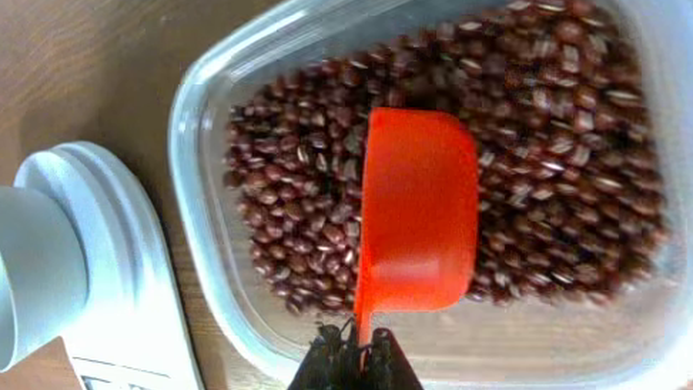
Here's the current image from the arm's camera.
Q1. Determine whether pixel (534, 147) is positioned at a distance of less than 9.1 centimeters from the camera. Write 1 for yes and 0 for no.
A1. 0

